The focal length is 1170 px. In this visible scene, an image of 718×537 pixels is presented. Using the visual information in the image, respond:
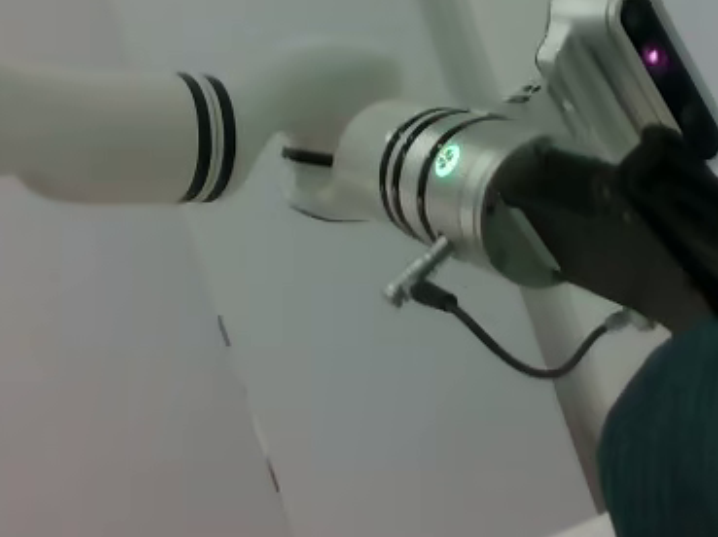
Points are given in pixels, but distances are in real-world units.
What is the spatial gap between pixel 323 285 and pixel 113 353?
0.274 meters

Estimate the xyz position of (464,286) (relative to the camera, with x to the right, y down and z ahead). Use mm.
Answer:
(137, 25, 1534)

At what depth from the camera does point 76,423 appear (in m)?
1.513

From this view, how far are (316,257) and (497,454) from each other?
0.346m

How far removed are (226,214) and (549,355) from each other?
45.4 centimetres

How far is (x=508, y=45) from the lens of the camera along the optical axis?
1.280m

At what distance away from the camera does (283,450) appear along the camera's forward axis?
154.6cm

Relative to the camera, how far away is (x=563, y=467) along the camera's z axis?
1.526m

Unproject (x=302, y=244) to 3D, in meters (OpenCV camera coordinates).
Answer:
(-0.072, -0.031, 1.525)

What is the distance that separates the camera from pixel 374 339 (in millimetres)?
1537

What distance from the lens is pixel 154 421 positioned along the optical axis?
153.0cm

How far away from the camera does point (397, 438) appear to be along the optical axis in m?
1.544

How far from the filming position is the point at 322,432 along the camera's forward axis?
5.071 ft

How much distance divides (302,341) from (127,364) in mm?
219

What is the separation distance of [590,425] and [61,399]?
0.661 meters

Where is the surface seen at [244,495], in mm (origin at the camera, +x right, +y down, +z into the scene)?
(-145, 288, 1545)

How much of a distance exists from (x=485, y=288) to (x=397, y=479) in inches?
10.66

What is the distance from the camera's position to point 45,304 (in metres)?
1.504
